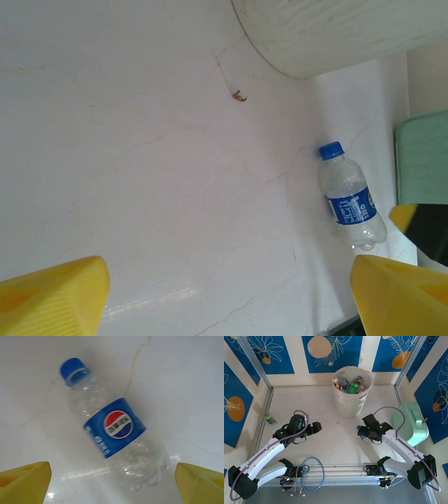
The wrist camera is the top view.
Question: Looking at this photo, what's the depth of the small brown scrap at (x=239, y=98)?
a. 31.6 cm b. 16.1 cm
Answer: a

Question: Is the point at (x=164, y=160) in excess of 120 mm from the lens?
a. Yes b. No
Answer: a

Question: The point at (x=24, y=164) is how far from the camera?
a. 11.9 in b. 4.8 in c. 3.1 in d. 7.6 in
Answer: d

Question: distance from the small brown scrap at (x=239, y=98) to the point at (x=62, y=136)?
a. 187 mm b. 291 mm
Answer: a

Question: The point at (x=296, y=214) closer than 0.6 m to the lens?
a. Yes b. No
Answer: a

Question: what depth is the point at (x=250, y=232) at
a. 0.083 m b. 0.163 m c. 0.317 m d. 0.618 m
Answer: c

